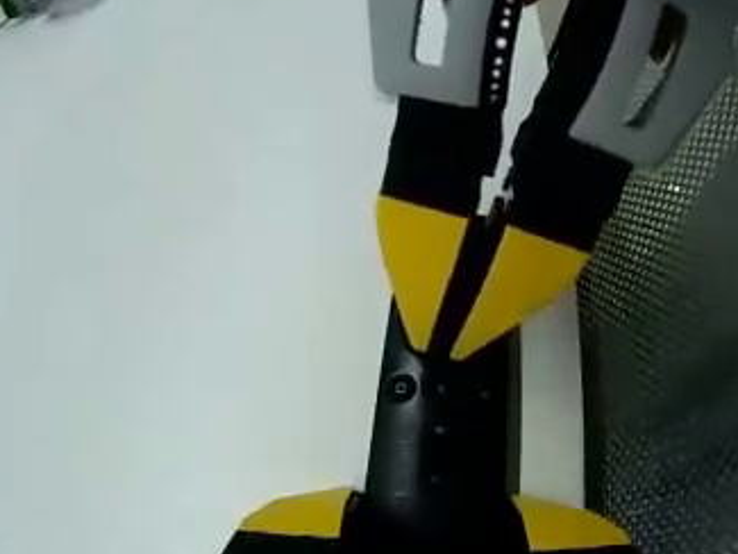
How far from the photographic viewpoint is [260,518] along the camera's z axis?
0.293 ft

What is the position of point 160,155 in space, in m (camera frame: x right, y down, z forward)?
(-0.108, -0.060, 0.223)

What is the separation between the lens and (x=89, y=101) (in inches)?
10.48

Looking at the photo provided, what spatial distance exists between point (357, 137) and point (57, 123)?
209mm

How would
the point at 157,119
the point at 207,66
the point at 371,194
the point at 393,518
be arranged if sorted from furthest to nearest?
the point at 207,66
the point at 157,119
the point at 371,194
the point at 393,518

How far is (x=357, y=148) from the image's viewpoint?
0.692 ft

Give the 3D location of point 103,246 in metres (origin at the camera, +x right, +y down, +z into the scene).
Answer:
(-0.120, -0.012, 0.192)

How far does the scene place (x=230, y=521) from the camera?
0.416 ft

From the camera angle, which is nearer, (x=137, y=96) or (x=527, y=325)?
(x=527, y=325)

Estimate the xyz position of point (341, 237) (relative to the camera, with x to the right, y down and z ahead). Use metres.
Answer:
(-0.010, -0.015, 0.183)

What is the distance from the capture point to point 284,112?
0.232m

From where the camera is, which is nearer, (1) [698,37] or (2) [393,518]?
(1) [698,37]

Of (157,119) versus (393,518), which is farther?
(157,119)

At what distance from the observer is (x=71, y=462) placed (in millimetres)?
138

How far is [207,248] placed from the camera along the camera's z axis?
0.185 metres

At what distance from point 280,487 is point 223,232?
103 millimetres

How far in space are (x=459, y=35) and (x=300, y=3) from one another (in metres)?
0.285

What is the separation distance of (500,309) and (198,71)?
9.71 inches

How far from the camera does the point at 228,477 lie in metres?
0.134

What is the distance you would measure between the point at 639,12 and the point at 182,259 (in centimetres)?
17.4

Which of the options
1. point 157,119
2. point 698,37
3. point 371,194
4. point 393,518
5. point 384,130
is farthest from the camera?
point 157,119

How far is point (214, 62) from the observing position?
0.271m

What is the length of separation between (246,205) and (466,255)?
0.378 feet
